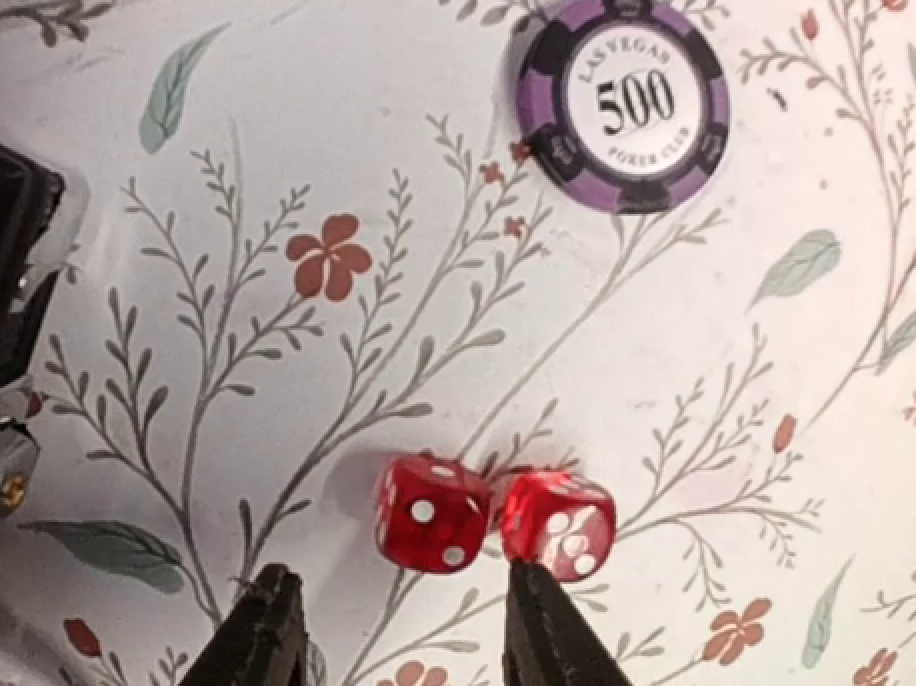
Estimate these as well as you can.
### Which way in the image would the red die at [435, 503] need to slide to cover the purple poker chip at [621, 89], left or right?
Right.

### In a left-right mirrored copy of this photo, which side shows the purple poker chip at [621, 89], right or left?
Left.

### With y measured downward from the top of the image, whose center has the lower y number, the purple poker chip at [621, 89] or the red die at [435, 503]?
The purple poker chip.

